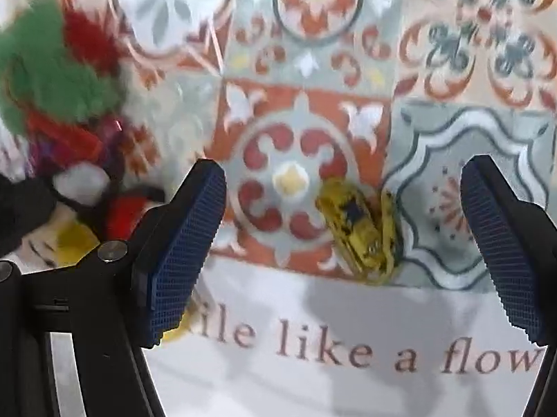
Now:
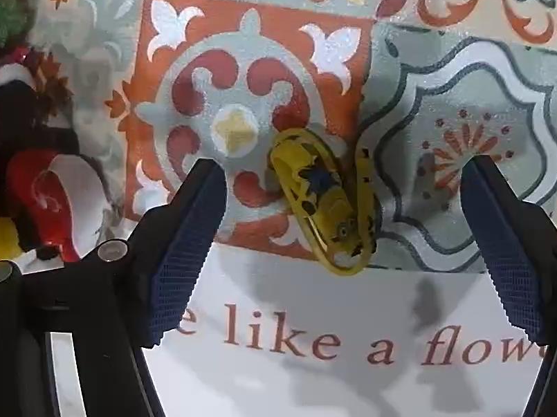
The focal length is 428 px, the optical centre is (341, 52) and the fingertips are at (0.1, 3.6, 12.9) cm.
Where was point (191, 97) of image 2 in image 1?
[257, 157]
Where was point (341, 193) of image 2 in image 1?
[370, 222]
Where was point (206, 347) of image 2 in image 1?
[262, 358]
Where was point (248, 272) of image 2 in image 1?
[299, 293]
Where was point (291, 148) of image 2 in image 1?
[332, 189]
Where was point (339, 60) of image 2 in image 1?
[368, 128]
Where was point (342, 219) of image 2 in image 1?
[370, 241]
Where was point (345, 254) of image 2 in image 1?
[376, 272]
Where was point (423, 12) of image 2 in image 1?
[428, 90]
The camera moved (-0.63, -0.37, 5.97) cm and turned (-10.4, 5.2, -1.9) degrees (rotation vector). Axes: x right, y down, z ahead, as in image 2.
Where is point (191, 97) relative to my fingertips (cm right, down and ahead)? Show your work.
Same point in image 1: (257, 157)
Lens distortion: too large to triangulate
Estimated depth: about 16.1 cm
Right of the camera: about -5.9 cm
Down from the camera: about 1.8 cm
From the fingertips = (right, down, depth) - fingertips = (-5.9, 1.8, 16.1) - (0.1, 3.6, 12.9) = (-6.0, -1.8, 3.2) cm
Between the fingers? no
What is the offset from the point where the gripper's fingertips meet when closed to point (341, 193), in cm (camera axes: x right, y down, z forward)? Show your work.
Same point in image 1: (370, 222)
Lens distortion: too large to triangulate
Estimated depth: about 13.9 cm
Right of the camera: about 0.0 cm
Down from the camera: about 4.8 cm
From the fingertips = (right, down, depth) - fingertips = (0.0, 4.8, 13.9) - (0.1, 3.6, 12.9) = (-0.1, 1.2, 1.0) cm
Between the fingers? maybe
